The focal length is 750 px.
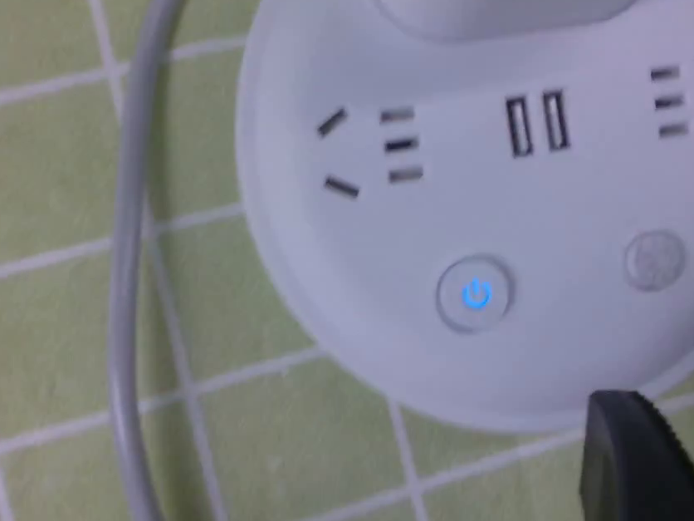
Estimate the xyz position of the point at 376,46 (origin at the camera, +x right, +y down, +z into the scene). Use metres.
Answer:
(0.006, -0.045, 0.158)

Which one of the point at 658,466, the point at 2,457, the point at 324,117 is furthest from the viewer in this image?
the point at 2,457

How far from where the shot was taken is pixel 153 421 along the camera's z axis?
18.1 centimetres

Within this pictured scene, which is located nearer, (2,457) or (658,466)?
(658,466)

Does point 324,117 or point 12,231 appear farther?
point 12,231

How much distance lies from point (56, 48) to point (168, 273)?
0.194 ft

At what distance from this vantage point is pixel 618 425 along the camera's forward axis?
10.1cm

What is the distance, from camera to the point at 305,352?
186mm

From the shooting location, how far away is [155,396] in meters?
0.182

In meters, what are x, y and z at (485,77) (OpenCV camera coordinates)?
(0.030, -0.040, 0.161)

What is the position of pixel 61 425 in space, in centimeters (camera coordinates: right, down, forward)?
(-6.6, 3.8, 18.0)

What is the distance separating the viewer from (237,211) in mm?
185

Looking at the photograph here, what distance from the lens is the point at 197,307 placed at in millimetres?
184

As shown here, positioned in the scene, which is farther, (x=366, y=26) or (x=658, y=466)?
(x=366, y=26)

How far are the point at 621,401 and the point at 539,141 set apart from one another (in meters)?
0.072

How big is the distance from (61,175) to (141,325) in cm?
4.0

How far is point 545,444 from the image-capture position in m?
0.191

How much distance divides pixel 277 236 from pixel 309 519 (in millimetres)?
73

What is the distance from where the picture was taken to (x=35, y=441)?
18.0 cm

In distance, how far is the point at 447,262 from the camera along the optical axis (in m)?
0.159

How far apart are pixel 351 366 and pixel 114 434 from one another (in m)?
0.059

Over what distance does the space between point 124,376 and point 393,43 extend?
98 millimetres

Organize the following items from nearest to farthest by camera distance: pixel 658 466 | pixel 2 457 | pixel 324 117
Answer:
pixel 658 466 → pixel 324 117 → pixel 2 457
